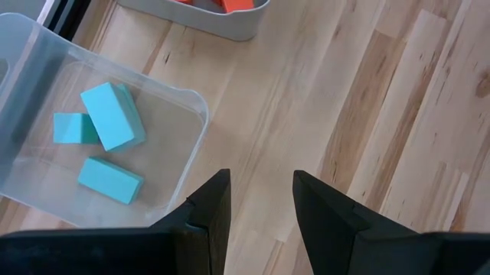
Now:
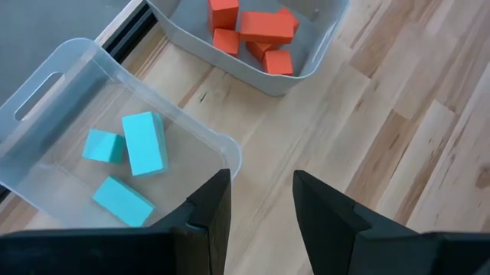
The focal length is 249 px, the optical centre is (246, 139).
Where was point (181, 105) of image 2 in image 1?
[145, 71]
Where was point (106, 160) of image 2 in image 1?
[78, 141]
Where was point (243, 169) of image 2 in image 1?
[224, 125]
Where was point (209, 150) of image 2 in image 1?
[185, 112]
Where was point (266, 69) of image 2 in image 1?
[224, 10]
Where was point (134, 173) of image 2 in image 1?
[106, 149]
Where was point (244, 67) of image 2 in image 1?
[198, 12]
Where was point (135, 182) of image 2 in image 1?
[116, 157]
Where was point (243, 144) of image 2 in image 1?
[219, 99]
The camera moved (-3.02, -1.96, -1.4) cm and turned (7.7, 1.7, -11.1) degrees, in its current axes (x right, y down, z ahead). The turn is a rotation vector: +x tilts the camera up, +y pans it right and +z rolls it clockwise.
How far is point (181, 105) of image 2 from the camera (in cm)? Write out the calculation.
Match in image 1: (145, 71)
Lens distortion: small
With the camera's turn undone = (145, 71) rotated by (-7.7, -1.7, 11.1) degrees = (151, 87)
Disparity in x = 151 - 181 = -30 px
Pixels from centre = 151 - 246 = -95 px
Depth = (focal length · move right - pixels from centre · move ahead) / disparity = (249 · (-3.02) - (-95) · (-1.4)) / (-30) = (-751.98 - 133) / (-30) = -884.98 / (-30) = 29.5 cm
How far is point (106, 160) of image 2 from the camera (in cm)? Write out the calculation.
Match in image 1: (78, 141)
Lens distortion: small
With the camera's turn undone = (78, 141) rotated by (-7.7, -1.7, 11.1) degrees = (66, 141)
Disparity in x = 66 - 106 = -40 px
Pixels from centre = 66 - 246 = -180 px
Depth = (focal length · move right - pixels from centre · move ahead) / disparity = (249 · (-3.02) - (-180) · (-1.4)) / (-40) = (-751.98 - 252) / (-40) = -1003.98 / (-40) = 25.1 cm
